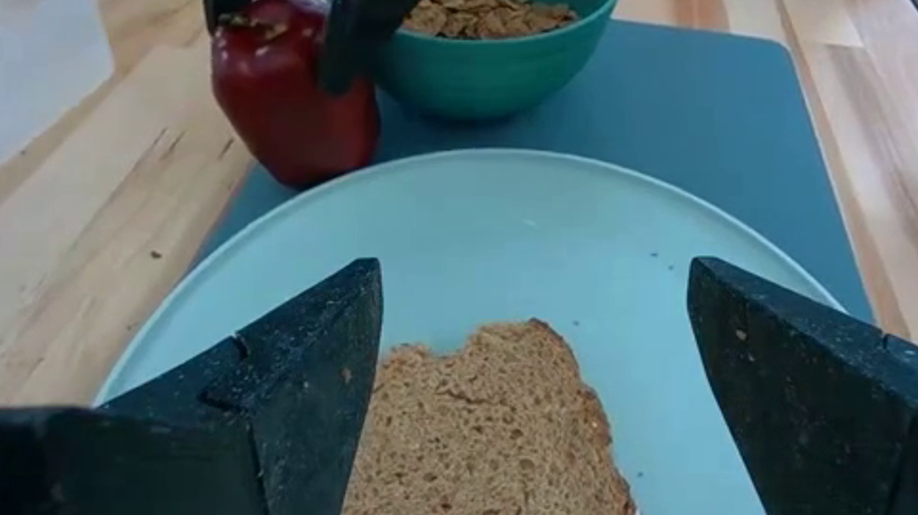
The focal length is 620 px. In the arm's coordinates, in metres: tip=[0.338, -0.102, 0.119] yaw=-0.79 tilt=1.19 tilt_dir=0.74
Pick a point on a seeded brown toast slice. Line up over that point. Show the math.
Seeded brown toast slice: at (485, 437)
Spot straight below the gripper: (488, 502)
Offset right in the image ≈ -0.001 m
Offset up in the image ≈ 0.019 m
Image right, in the arm's axes = (cos(yaw), sin(yaw)) = (cos(-0.79), sin(-0.79)) = (0.704, -0.710)
Image up, in the arm's axes = (-sin(yaw), cos(yaw)) = (0.710, 0.704)
Move = offset right × image right + offset up × image up = -0.001 × (0.704, -0.710) + 0.019 × (0.710, 0.704) = (0.013, 0.014) m
New position = tip + move = (0.338, -0.102) + (0.013, 0.014) = (0.351, -0.088) m
Distance to move = √(0.013² + 0.014²) = 0.019 m
Lined up before moving (within 0.02 m)? 0.019 < 0.02, so yes
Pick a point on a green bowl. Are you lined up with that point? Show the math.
Green bowl: at (464, 79)
Spot straight below the gripper: (488, 502)
Offset right in the image ≈ -0.013 m
Offset up in the image ≈ 0.159 m
Image right, in the arm's axes = (cos(yaw), sin(yaw)) = (cos(-0.79), sin(-0.79)) = (0.704, -0.710)
Image up, in the arm's axes = (-sin(yaw), cos(yaw)) = (0.710, 0.704)
Move = offset right × image right + offset up × image up = -0.013 × (0.704, -0.710) + 0.159 × (0.710, 0.704) = (0.104, 0.121) m
New position = tip + move = (0.338, -0.102) + (0.104, 0.121) = (0.442, 0.019) m
Distance to move = √(0.104² + 0.121²) = 0.160 m
Lined up (within 0.02 m)? 0.160 ≥ 0.02, so no
